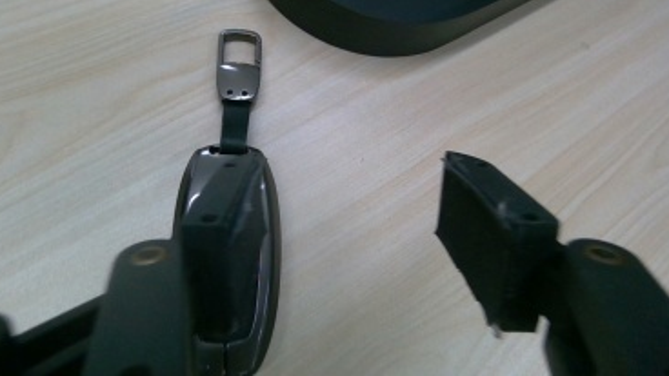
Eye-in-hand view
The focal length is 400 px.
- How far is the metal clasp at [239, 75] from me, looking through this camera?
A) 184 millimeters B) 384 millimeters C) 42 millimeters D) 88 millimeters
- A)
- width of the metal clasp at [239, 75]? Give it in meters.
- 0.020 meters
